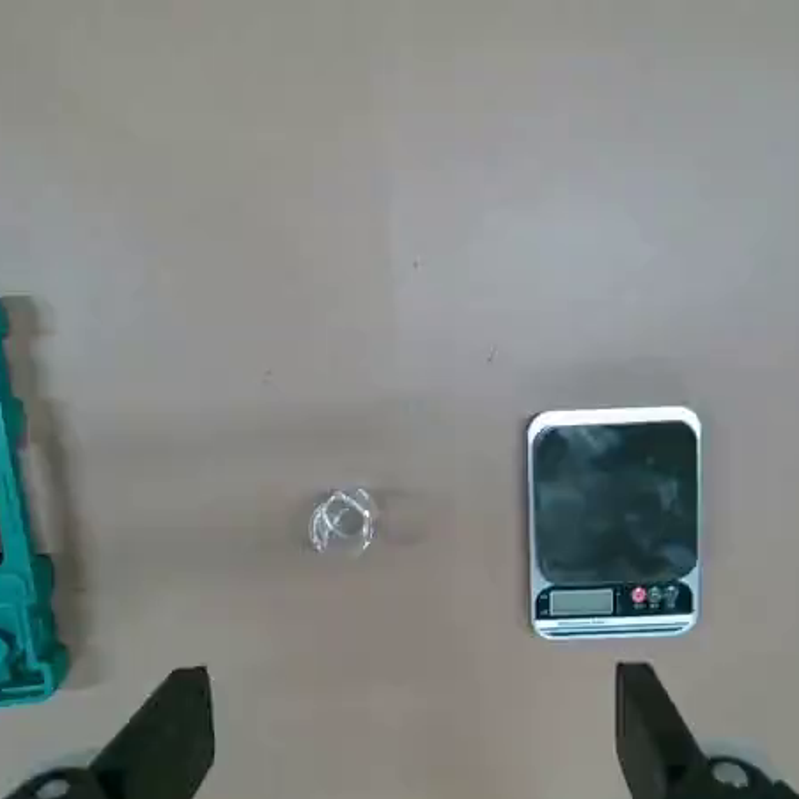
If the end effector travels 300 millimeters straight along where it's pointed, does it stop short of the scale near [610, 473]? Yep
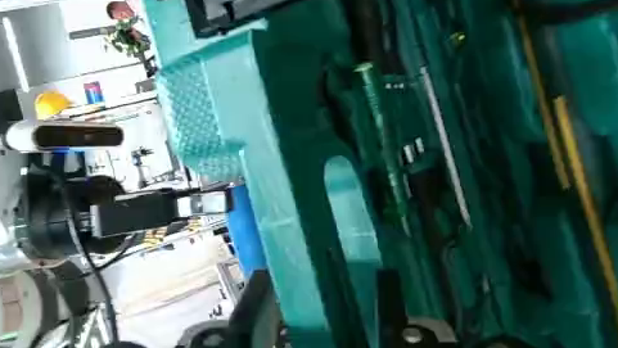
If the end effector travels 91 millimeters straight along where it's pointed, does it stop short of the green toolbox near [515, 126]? Yep
